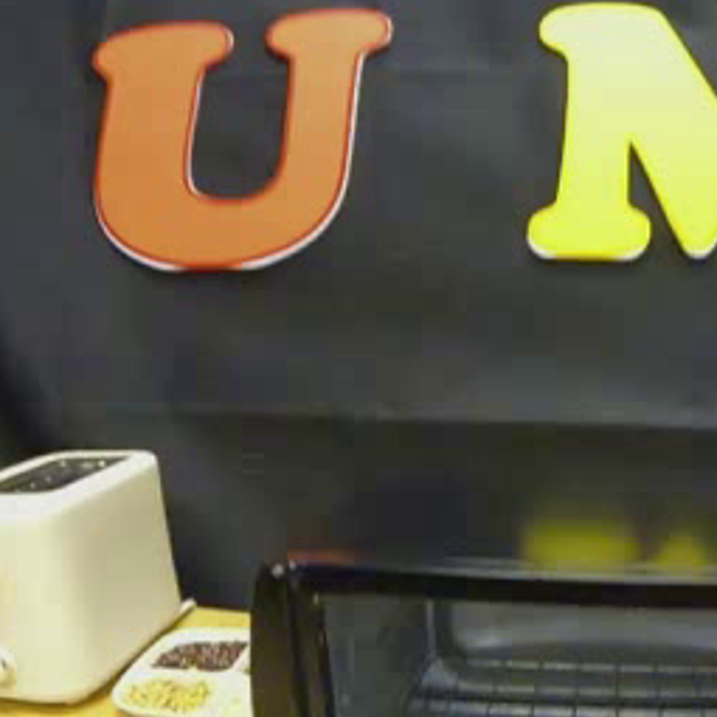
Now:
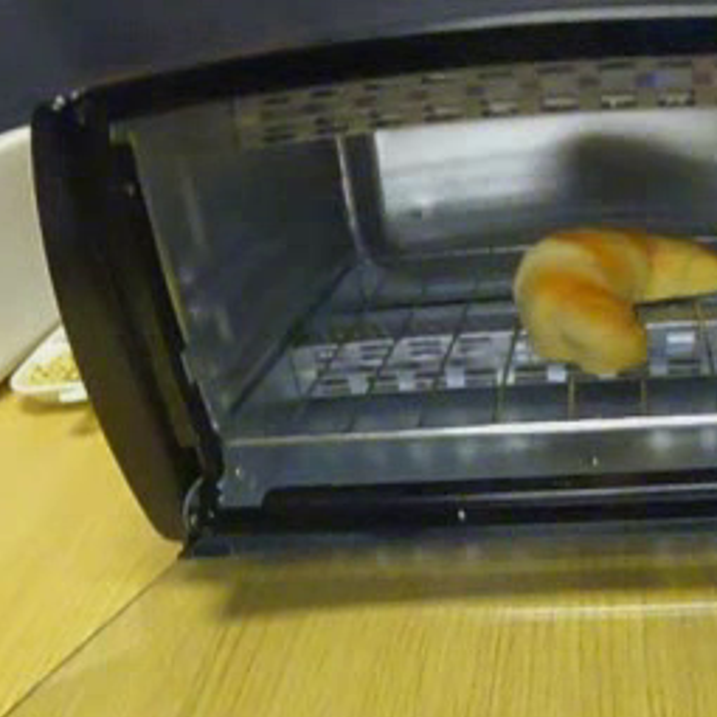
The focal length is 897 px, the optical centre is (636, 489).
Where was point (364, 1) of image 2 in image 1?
[435, 381]
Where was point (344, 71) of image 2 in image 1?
[474, 588]
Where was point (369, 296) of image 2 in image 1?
[443, 689]
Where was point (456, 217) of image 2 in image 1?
[517, 638]
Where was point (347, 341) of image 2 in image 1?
out of view
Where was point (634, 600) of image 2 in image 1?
out of view
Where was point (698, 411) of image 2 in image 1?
out of view
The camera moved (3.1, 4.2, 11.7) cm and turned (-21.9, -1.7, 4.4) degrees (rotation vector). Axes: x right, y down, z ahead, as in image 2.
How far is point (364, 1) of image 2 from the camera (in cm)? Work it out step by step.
Same point in image 1: (435, 381)
Lens distortion: too large to triangulate
Depth ≈ 55.1 cm
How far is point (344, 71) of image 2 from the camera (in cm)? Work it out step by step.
Same point in image 1: (474, 588)
Lens distortion: too large to triangulate
Depth ≈ 19.1 cm
